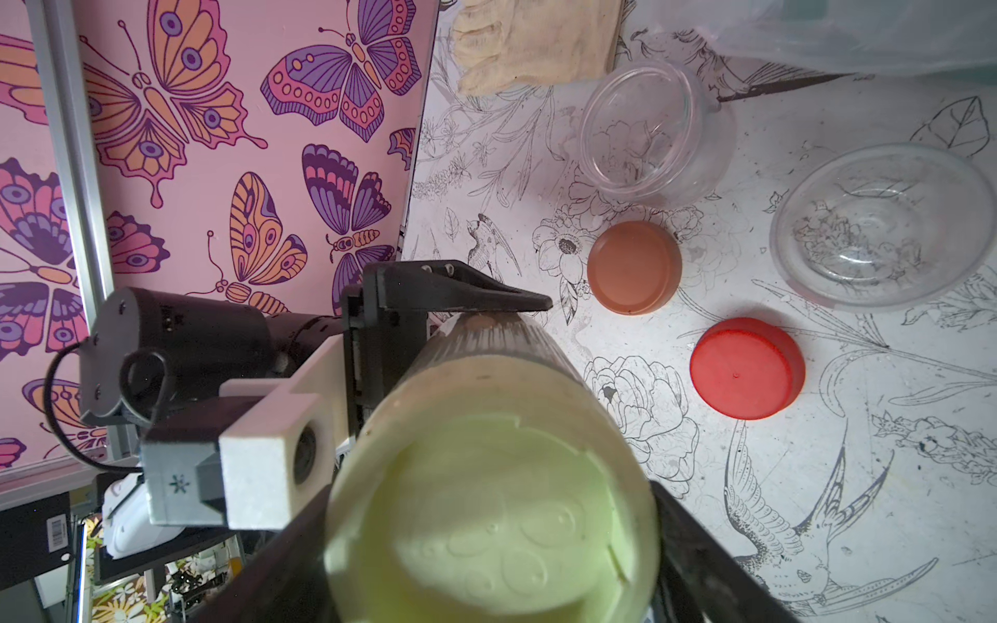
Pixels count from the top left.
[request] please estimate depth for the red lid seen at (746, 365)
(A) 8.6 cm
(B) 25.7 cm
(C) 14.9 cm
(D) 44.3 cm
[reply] (B) 25.7 cm
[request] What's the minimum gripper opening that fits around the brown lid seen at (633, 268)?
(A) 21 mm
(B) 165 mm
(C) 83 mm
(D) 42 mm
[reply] (C) 83 mm
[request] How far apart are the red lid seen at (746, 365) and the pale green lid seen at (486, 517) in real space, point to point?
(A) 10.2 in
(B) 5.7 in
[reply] (A) 10.2 in
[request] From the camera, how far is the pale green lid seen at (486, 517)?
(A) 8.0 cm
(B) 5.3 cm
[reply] (A) 8.0 cm
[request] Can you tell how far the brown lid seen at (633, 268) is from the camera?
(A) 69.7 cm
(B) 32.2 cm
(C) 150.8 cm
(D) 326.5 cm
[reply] (B) 32.2 cm
